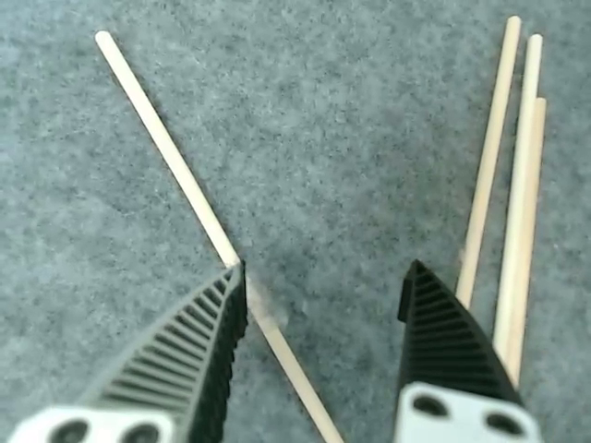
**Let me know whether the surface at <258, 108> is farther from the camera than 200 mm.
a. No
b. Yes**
a. No

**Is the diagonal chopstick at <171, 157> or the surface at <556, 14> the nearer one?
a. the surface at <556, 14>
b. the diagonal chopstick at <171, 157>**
b. the diagonal chopstick at <171, 157>

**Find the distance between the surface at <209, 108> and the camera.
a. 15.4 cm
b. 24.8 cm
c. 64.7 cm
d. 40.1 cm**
a. 15.4 cm

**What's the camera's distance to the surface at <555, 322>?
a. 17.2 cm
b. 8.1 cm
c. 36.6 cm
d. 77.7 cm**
a. 17.2 cm

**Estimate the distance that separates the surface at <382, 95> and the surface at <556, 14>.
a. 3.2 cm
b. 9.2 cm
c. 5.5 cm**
b. 9.2 cm

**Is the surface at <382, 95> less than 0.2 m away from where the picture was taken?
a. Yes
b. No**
a. Yes

